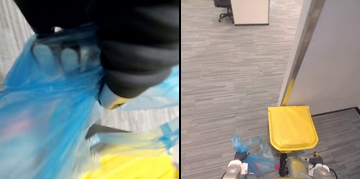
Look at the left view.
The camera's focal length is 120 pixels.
The camera's distance to the spot at pixel (140,125) is greater than its distance to the yellow lid at (132,173) by 75.3 centimeters.
The spot at pixel (93,67) lies at roughly 9.2 centimeters from the camera.
In camera coordinates, the spot at pixel (92,36) has a depth of 7.8 centimeters.
